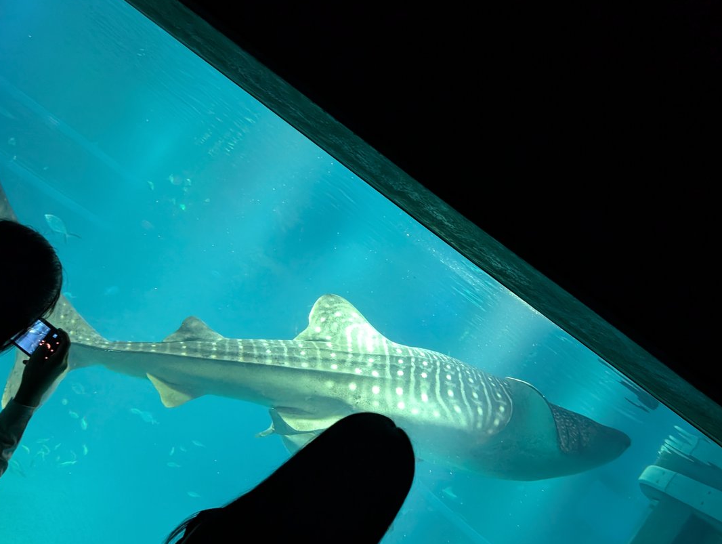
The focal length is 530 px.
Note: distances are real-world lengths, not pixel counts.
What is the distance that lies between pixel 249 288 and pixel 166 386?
77.1 feet

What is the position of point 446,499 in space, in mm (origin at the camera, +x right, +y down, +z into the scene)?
(4315, 11391, 25811)

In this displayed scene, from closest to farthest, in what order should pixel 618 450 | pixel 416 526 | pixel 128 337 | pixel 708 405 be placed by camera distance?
pixel 708 405 < pixel 618 450 < pixel 416 526 < pixel 128 337

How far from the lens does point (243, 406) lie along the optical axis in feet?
107

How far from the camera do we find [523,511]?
23.1m

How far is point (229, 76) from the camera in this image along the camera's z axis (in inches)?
57.5

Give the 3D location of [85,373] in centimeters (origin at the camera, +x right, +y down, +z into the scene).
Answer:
(-1450, 542, 2917)

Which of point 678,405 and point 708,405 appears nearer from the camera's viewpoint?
point 708,405

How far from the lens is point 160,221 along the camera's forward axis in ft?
113

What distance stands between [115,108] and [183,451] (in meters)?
19.8

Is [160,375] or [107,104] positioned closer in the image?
[160,375]

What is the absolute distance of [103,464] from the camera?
3379 cm

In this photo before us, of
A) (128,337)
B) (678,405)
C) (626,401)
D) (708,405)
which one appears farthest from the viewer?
(128,337)

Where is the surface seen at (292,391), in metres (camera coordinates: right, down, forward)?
(-1.00, 1.77, 7.85)

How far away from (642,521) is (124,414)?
101ft

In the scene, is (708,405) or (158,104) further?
(158,104)

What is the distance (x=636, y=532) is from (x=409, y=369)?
16.4 ft

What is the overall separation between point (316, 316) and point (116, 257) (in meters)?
27.4

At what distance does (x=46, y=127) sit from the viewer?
988 inches

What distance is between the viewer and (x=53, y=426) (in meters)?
32.5

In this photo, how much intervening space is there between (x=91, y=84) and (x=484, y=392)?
25746 millimetres

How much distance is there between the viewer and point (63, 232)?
15.0 metres

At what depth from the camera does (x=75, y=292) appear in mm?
34427
